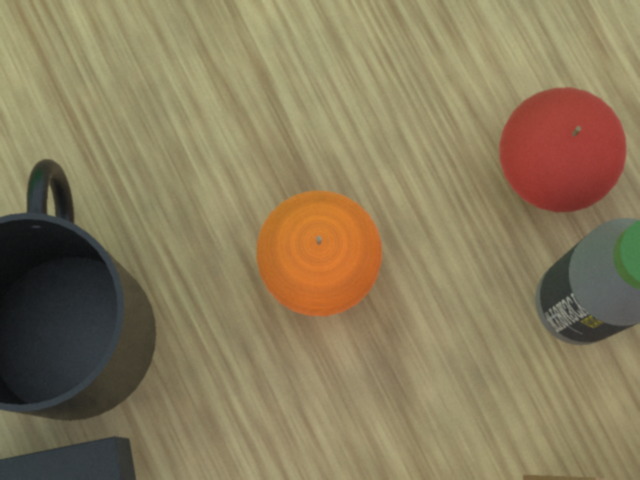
Give me the range from the camera to the point at [178, 86]. No need to be exact.
=> 669 mm
What's the range from the camera to the mug at [66, 312]? No need to be exact.
=> 641 mm
What is the Euclidean distance between the mug at [66, 312] and the point at [109, 81]? No need to be exact.
=> 133 mm
Camera-to-point at [280, 433] range? No need to be exact.
=> 633 mm
distance from camera to the point at [367, 233]? No need to be exact.
=> 601 mm
